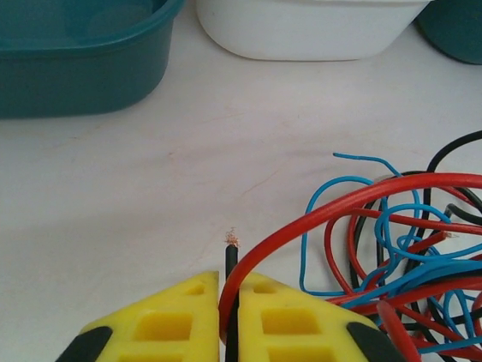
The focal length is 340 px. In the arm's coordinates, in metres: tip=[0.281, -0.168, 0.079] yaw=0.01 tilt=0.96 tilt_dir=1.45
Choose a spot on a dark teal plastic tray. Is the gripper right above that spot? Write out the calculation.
Dark teal plastic tray: at (458, 22)
Where the gripper would land: (204, 312)
Gap right in the picture ≈ 0.166 m
Gap up in the picture ≈ 0.177 m
Picture right, in the arm's axes = (cos(yaw), sin(yaw)) = (cos(0.01), sin(0.01)) = (1.000, 0.010)
Picture up, in the arm's axes = (-sin(yaw), cos(yaw)) = (-0.010, 1.000)
Move = gap right * picture right + gap up * picture up = 0.166 * (1.000, 0.010) + 0.177 * (-0.010, 1.000) = (0.164, 0.179) m
New position = tip + move = (0.281, -0.168) + (0.164, 0.179) = (0.445, 0.011) m
Distance to move = sqrt(0.164^2 + 0.179^2) = 0.243 m
Lined up (within 0.02 m)? 0.243 >= 0.02, so no
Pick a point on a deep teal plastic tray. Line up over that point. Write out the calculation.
Deep teal plastic tray: at (38, 44)
Where the gripper would land: (204, 312)
Gap right in the picture ≈ -0.070 m
Gap up in the picture ≈ 0.084 m
Picture right, in the arm's axes = (cos(yaw), sin(yaw)) = (cos(0.01), sin(0.01)) = (1.000, 0.010)
Picture up, in the arm's axes = (-sin(yaw), cos(yaw)) = (-0.010, 1.000)
Move = gap right * picture right + gap up * picture up = -0.070 * (1.000, 0.010) + 0.084 * (-0.010, 1.000) = (-0.071, 0.083) m
New position = tip + move = (0.281, -0.168) + (-0.071, 0.083) = (0.210, -0.085) m
Distance to move = sqrt((-0.071)^2 + 0.083^2) = 0.109 m
Lined up before the move (within 0.02 m)? 0.109 >= 0.02, so no
